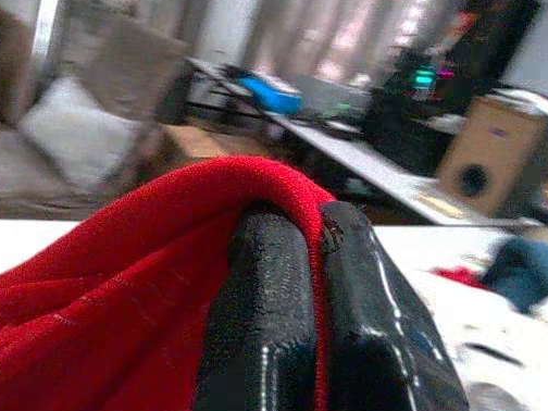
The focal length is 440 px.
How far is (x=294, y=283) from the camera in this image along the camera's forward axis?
6.5cm

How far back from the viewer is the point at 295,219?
0.256 ft

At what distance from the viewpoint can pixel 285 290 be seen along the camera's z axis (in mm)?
63

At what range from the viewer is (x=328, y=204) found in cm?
8.4

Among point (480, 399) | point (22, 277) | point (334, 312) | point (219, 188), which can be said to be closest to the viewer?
point (334, 312)

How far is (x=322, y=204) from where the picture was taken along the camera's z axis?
0.278 feet

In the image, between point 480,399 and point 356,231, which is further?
point 480,399

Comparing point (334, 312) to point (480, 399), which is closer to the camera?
point (334, 312)

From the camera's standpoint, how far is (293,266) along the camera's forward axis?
6.8 centimetres

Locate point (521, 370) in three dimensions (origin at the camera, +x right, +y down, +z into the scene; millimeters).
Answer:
(271, 181, 494)

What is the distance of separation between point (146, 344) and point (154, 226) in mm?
34

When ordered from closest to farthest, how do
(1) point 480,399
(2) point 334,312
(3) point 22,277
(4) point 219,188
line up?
1. (2) point 334,312
2. (4) point 219,188
3. (3) point 22,277
4. (1) point 480,399

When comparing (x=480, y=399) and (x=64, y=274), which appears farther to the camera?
(x=480, y=399)

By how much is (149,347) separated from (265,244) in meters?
0.066

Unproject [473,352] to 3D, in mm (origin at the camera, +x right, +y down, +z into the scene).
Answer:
(229, 169, 516)

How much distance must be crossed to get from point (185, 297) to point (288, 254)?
5.3cm

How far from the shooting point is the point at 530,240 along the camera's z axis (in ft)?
2.252

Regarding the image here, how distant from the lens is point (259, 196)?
0.281ft

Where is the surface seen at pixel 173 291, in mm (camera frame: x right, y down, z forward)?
(-26, 22, 112)

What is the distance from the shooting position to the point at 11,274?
131 mm

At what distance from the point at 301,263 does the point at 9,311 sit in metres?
0.103
